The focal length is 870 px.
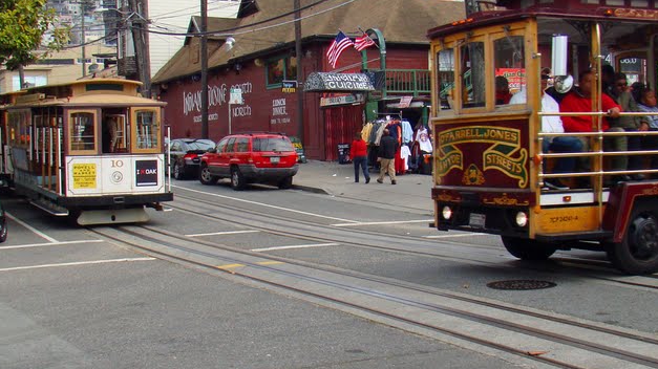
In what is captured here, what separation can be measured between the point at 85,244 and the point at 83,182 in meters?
2.62

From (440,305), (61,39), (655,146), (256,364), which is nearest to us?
(256,364)

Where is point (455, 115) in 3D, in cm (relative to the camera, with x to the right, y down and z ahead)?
(153, -83, 1052)

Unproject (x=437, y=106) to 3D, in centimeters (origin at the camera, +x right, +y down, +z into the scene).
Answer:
(135, -97, 1093)

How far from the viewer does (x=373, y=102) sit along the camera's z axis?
31.4 meters

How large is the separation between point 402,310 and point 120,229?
10627 millimetres

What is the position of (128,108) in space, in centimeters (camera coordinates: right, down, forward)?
(-418, -158, 1831)

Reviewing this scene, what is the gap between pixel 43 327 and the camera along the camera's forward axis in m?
8.57

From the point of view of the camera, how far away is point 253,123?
4238 centimetres

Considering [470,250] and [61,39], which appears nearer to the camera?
[470,250]

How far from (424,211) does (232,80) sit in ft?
84.3

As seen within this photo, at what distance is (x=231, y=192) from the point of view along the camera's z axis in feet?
87.5

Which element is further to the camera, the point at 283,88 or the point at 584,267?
the point at 283,88

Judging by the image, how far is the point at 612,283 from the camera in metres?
9.71

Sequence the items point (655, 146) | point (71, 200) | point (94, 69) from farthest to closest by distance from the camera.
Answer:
point (94, 69)
point (71, 200)
point (655, 146)

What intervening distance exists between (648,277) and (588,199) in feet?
3.91

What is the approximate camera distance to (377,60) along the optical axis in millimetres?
33921

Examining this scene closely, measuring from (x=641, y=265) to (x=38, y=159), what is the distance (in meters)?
14.3

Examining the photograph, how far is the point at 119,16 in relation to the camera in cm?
6614

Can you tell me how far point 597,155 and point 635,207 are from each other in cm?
82

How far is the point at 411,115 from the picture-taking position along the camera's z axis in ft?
107

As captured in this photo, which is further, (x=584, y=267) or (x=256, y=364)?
(x=584, y=267)

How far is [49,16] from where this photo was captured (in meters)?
20.6
